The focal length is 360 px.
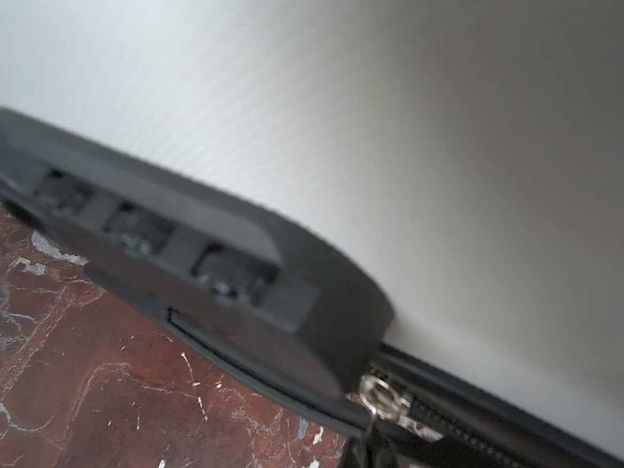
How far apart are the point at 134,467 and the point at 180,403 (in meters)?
0.04

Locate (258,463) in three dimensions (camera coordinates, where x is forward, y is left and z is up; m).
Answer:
(0.189, 0.026, -0.111)

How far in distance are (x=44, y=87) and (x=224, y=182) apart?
0.159 ft

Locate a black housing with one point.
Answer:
(173, 245)

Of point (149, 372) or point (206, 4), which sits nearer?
point (206, 4)

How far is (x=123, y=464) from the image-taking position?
8.31 inches

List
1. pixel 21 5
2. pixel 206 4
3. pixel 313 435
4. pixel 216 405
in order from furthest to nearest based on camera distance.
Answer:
pixel 216 405
pixel 313 435
pixel 21 5
pixel 206 4

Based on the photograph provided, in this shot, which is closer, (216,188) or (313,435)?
(216,188)

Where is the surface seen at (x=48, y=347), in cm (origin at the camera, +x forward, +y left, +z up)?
(26.7, 17.2, -7.2)

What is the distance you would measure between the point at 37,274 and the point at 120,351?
110 millimetres

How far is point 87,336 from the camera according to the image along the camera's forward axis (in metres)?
0.26

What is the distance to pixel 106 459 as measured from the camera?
215mm

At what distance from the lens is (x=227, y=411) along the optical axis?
0.681ft

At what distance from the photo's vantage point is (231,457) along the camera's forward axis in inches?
7.65

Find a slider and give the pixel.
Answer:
(381, 395)

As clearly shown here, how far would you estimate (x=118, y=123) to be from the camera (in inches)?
2.89

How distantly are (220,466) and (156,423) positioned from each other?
4.8 cm

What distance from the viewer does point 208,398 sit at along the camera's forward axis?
21.5 centimetres

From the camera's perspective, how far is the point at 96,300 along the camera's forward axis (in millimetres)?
275
